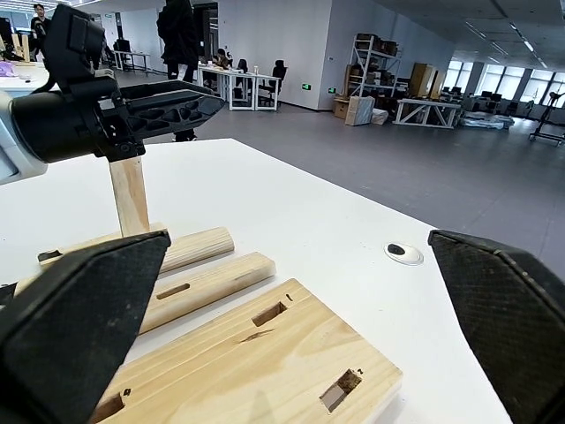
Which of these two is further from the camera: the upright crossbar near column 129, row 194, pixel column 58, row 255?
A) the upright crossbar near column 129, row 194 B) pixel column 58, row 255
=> B)
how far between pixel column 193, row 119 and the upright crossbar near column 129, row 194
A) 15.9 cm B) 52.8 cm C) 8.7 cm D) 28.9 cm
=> C)
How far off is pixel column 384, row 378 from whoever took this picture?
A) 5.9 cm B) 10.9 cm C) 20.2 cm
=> C)
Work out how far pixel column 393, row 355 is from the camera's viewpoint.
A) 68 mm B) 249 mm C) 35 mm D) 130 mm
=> B)
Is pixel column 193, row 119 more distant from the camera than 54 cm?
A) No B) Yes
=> A)
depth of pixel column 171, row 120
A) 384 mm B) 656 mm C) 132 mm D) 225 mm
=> D)
